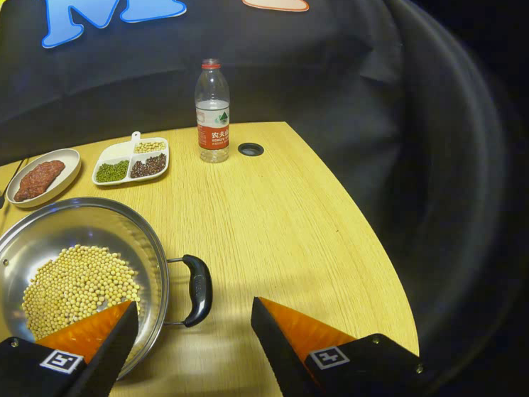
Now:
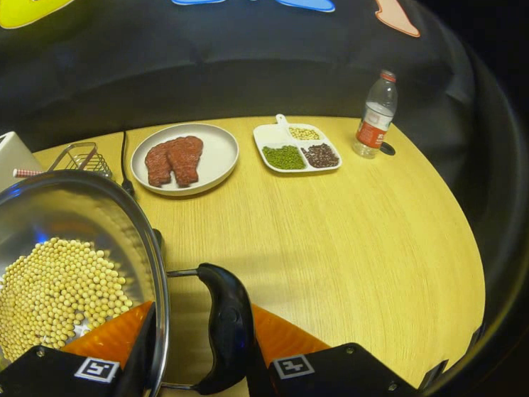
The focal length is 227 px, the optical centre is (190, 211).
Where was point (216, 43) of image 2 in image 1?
[75, 77]
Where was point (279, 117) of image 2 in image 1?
[134, 134]
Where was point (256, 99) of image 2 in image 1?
[119, 121]
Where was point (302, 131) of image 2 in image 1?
[150, 144]
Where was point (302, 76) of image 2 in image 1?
[157, 91]
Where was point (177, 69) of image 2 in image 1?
[52, 104]
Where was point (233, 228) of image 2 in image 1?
hidden
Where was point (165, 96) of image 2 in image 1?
[48, 127]
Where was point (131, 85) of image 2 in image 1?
[24, 120]
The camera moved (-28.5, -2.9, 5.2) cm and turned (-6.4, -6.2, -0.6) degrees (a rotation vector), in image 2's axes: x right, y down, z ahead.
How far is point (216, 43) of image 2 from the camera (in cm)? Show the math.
In image 1: (75, 77)
Lens distortion: too large to triangulate
Estimated depth: about 34.2 cm
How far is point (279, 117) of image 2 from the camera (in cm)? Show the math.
In image 1: (134, 134)
Lens distortion: too large to triangulate
Estimated depth: about 46.0 cm
